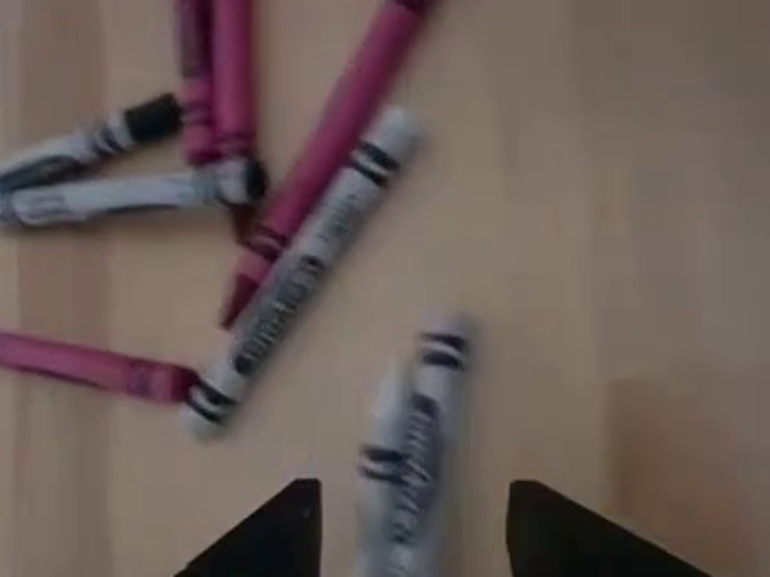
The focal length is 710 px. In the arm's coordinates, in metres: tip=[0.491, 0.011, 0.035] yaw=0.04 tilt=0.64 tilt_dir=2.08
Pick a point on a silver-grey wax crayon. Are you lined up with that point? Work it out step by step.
Silver-grey wax crayon: at (397, 519)
Going straight down, the gripper lands at: (460, 521)
Error right in the image ≈ -0.012 m
Error up in the image ≈ 0.000 m
Image right, in the arm's axes = (cos(yaw), sin(yaw)) = (cos(0.04), sin(0.04)) = (0.999, 0.040)
Image up, in the arm's axes = (-sin(yaw), cos(yaw)) = (-0.040, 0.999)
Move = error right × image right + error up × image up = -0.012 × (0.999, 0.040) + 0.000 × (-0.040, 0.999) = (-0.012, 0.000) m
Goal = tip + move = (0.491, 0.011) + (-0.012, 0.000) = (0.479, 0.011) m
Distance to move = √((-0.012)² + 0.000²) = 0.012 m
Lined up (within 0.02 m)? 0.012 < 0.02, so yes
